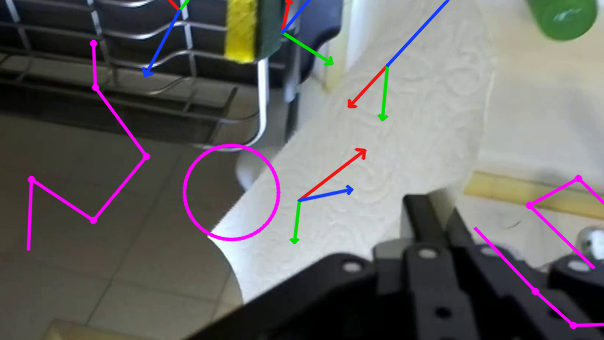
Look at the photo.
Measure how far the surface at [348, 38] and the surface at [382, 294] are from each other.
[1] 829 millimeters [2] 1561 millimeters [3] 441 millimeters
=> 3
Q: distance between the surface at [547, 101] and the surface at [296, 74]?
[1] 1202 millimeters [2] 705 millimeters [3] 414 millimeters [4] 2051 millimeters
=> 3
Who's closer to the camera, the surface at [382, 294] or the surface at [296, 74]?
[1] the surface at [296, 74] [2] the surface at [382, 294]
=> 2
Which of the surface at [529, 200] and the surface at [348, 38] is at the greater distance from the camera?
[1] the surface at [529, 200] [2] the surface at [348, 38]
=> 1
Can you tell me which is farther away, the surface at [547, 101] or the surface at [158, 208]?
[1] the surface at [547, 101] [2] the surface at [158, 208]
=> 1
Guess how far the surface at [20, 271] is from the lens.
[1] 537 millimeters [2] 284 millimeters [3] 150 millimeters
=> 1
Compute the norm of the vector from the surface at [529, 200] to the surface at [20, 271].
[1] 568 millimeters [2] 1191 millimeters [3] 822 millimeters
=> 1
